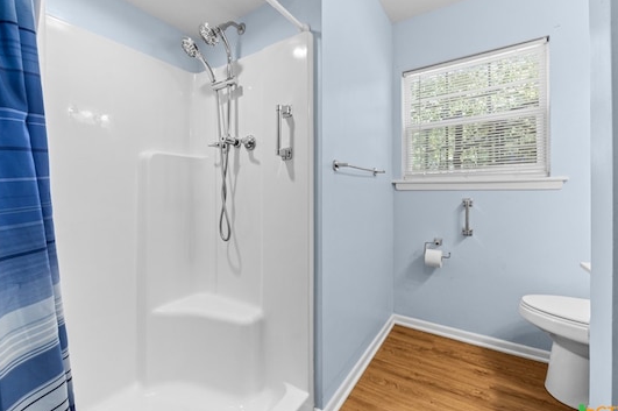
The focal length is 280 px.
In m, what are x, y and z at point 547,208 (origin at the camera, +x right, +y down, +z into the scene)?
(1.47, 0.01, 1.80)

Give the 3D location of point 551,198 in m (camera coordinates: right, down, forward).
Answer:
(1.49, -0.05, 1.79)

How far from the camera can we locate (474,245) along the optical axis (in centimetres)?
201

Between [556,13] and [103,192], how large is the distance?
2.78 metres

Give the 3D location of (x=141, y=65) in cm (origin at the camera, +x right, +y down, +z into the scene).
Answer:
(-93, -77, 149)

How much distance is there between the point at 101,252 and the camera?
4.40ft

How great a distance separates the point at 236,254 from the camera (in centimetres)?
158

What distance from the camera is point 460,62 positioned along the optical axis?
2009 millimetres

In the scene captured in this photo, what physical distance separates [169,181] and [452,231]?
75.4 inches

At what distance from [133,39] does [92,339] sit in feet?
5.09

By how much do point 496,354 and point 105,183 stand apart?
97.6 inches

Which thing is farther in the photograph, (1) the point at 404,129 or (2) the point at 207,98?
(1) the point at 404,129

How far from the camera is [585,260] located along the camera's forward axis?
174 centimetres

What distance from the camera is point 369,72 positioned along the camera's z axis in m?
1.79

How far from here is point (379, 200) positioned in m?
2.02

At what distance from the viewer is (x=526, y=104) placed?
1.84 m

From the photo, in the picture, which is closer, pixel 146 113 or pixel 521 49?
pixel 146 113

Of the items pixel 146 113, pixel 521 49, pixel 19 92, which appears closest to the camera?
pixel 19 92

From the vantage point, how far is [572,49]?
1694 millimetres

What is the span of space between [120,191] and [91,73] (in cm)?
58

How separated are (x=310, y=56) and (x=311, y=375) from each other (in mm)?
1419

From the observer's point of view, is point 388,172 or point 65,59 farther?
point 388,172

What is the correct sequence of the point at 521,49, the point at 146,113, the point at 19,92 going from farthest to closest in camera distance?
the point at 521,49, the point at 146,113, the point at 19,92
